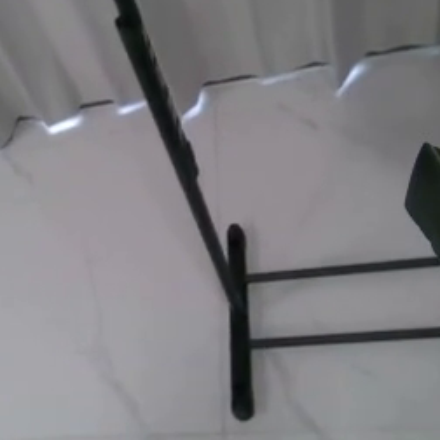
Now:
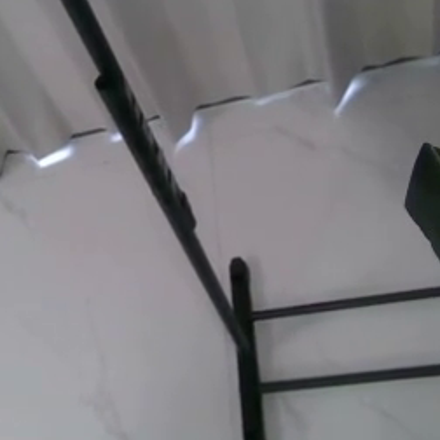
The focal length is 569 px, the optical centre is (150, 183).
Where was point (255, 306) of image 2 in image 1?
[250, 269]
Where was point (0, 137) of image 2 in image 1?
[13, 102]
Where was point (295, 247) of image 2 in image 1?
[292, 217]
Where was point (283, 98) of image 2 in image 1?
[289, 79]
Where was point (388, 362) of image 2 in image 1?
[373, 326]
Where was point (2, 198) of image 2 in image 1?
[12, 162]
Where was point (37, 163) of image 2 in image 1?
[48, 129]
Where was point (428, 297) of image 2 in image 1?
[415, 267]
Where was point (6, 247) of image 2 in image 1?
[13, 207]
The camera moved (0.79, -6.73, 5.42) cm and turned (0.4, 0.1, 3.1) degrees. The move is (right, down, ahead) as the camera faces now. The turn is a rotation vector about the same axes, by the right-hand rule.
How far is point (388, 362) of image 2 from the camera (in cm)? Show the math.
Match in image 1: (373, 326)
Lens distortion: small
With the camera's turn undone = (373, 326) rotated by (-0.4, -0.1, -3.1) degrees = (380, 318)
Parallax in y = 318 - 362 = -44 px
Pixels from centre = 318 - 183 = 135 px
Depth = (focal length * move down - pixels from centre * move ahead) / parallax = (569 * (-6.73) - 135 * 5.42) / (-44) = (-3829.37 - 731.7) / (-44) = -4561.07 / (-44) = 103.7 cm
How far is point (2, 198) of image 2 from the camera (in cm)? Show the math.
Match in image 1: (12, 162)
Lens distortion: small
With the camera's turn undone = (12, 162) rotated by (-0.4, -0.1, -3.1) degrees = (10, 173)
Parallax in y = 173 - 198 = -25 px
Pixels from centre = 173 - 183 = -10 px
Depth = (focal length * move down - pixels from centre * move ahead) / parallax = (569 * (-6.73) - (-10) * 5.42) / (-25) = (-3829.37 - (-54.2)) / (-25) = -3775.17 / (-25) = 151.0 cm
